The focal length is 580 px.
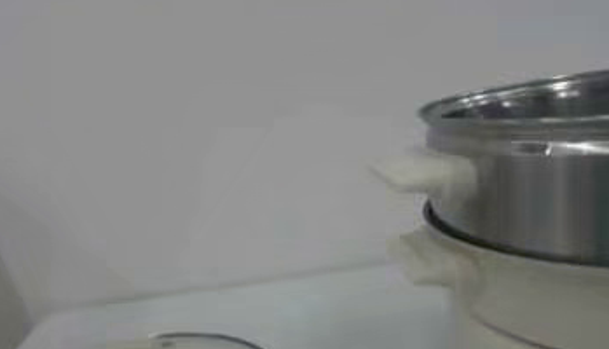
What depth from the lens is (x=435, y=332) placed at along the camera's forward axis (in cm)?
54.7

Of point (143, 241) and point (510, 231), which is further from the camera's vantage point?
point (143, 241)

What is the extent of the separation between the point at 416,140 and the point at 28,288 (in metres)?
0.53

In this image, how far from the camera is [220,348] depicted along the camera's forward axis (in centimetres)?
55.9

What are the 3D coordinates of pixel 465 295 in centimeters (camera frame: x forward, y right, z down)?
(34.9, 9.7, 7.4)

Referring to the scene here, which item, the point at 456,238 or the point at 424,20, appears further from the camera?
the point at 424,20

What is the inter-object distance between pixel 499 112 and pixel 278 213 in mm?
333

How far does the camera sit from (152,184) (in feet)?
2.33

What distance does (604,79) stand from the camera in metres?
0.48

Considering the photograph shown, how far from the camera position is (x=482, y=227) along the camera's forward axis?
33.4cm

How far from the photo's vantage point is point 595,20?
70.6 centimetres

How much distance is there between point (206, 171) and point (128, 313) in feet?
0.65

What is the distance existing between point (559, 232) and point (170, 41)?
51.9 cm

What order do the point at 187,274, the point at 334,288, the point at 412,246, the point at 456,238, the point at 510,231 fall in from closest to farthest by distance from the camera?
the point at 510,231 → the point at 456,238 → the point at 412,246 → the point at 334,288 → the point at 187,274

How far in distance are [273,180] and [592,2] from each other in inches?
16.86

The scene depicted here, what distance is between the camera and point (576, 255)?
0.947ft

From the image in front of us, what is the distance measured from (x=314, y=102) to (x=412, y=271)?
1.251ft

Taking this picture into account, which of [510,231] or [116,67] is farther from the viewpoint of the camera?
[116,67]

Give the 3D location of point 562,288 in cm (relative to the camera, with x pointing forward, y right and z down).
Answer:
(29.7, 13.3, 5.9)

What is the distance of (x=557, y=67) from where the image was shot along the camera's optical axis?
713 millimetres

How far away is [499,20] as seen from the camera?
27.62 inches

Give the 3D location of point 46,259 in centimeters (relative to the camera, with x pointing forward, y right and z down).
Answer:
(71.9, -33.4, 10.9)

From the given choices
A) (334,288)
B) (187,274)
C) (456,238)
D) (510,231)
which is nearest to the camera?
(510,231)
